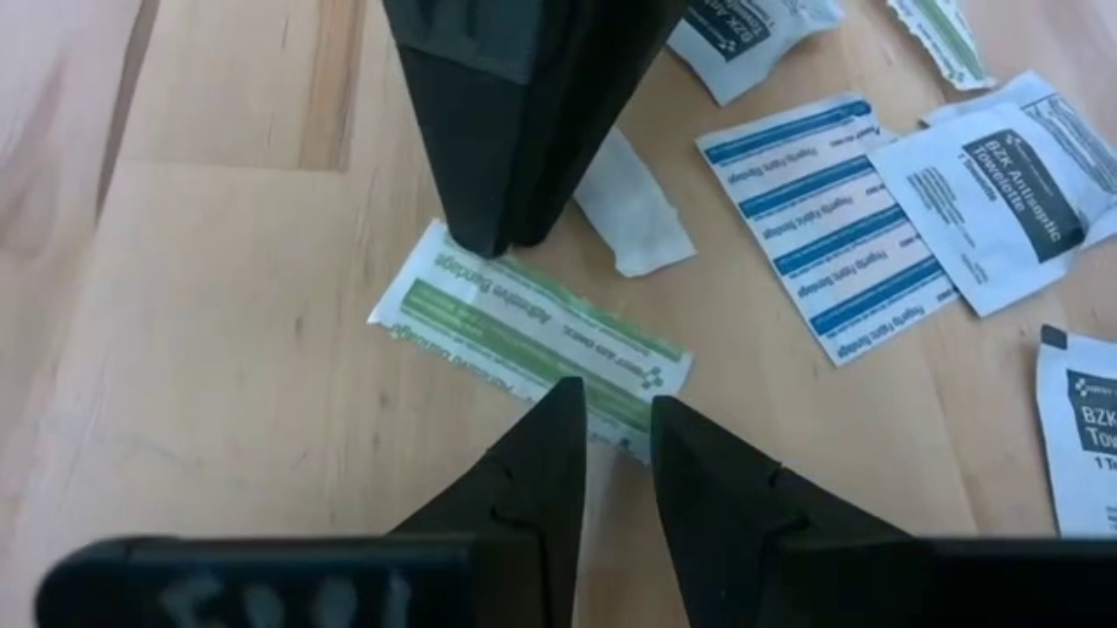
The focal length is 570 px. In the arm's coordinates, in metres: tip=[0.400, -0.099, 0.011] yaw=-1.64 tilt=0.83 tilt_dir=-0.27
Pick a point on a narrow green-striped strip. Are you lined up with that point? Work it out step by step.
Narrow green-striped strip: pixel (522, 332)
Spot straight below the gripper: (615, 417)
Gap right in the picture ≈ -0.019 m
Gap up in the picture ≈ 0.016 m
Picture right, in the arm's axes = (cos(yaw), sin(yaw)) = (cos(-1.64), sin(-1.64)) = (-0.069, -0.998)
Picture up, in the arm's axes = (-sin(yaw), cos(yaw)) = (0.998, -0.069)
Move = gap right × picture right + gap up × picture up = -0.019 × (-0.069, -0.998) + 0.016 × (0.998, -0.069) = (0.017, 0.018) m
Target = tip + move = (0.400, -0.099) + (0.017, 0.018) = (0.417, -0.081) m
Distance to move = √(0.017² + 0.018²) = 0.025 m
Lined up (within 0.02 m)? 0.025 ≥ 0.02, so no
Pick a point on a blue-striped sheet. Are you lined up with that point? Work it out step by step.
Blue-striped sheet: pixel (821, 208)
Spot straight below the gripper: (615, 417)
Gap right in the picture ≈ 0.053 m
Gap up in the picture ≈ 0.055 m
Picture right, in the arm's axes = (cos(yaw), sin(yaw)) = (cos(-1.64), sin(-1.64)) = (-0.069, -0.998)
Picture up, in the arm's axes = (-sin(yaw), cos(yaw)) = (0.998, -0.069)
Move = gap right × picture right + gap up × picture up = 0.053 × (-0.069, -0.998) + 0.055 × (0.998, -0.069) = (0.051, -0.057) m
Target = tip + move = (0.400, -0.099) + (0.051, -0.057) = (0.451, -0.156) m
Distance to move = √(0.051² + (-0.057)²) = 0.076 m
Lined up (within 0.02 m)? 0.076 ≥ 0.02, so no
